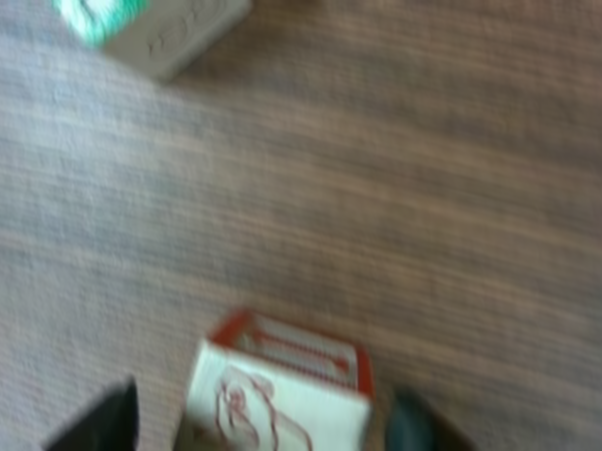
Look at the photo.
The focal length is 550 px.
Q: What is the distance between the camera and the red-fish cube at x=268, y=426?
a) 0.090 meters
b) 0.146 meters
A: a) 0.090 meters
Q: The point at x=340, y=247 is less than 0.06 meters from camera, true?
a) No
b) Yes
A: a) No
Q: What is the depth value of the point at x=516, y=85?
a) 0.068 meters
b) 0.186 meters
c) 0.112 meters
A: c) 0.112 meters
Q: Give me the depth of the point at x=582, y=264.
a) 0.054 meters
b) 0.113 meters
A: b) 0.113 meters
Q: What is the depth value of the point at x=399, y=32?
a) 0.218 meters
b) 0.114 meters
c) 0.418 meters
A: b) 0.114 meters
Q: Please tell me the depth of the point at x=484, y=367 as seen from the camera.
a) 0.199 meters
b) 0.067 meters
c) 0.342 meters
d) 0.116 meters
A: d) 0.116 meters
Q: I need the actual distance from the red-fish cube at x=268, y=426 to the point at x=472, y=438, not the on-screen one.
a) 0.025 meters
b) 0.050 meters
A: b) 0.050 meters
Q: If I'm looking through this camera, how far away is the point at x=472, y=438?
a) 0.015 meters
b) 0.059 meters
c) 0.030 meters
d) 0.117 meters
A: d) 0.117 meters
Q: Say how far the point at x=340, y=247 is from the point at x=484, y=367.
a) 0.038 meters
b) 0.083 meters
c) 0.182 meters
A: a) 0.038 meters
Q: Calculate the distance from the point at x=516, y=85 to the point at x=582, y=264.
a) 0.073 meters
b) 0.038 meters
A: b) 0.038 meters
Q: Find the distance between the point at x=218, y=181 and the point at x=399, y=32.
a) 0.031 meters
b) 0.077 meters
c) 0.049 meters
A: c) 0.049 meters
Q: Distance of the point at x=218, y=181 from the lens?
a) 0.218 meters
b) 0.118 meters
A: b) 0.118 meters
